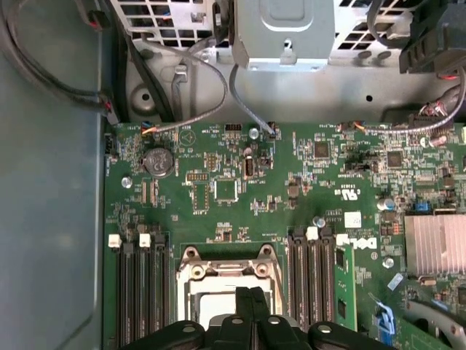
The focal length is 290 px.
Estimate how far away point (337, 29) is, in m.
0.205
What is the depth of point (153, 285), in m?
0.204
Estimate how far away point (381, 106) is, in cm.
24.1
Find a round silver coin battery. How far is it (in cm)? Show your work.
Position in the image: (159, 162)
Edge pixels: (148, 150), (170, 172)
Apparent size = √((170 - 148)² + (172 - 150)²) = 31 px
Actual size ≈ 2.3 cm
Distance from the camera = focal length × actual size / apparent size = 290 × 2.3 / 31 = 21.5 cm
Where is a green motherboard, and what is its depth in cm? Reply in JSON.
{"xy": [240, 182], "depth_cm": 21.6}
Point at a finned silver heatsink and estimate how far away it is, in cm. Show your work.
Position in the image: (435, 244)
Edge pixels: (434, 215), (437, 274)
Apparent size = √((437 - 434)² + (274 - 215)²) = 59 px
Actual size ≈ 4.3 cm
Distance from the camera = focal length × actual size / apparent size = 290 × 4.3 / 59 = 21.1 cm
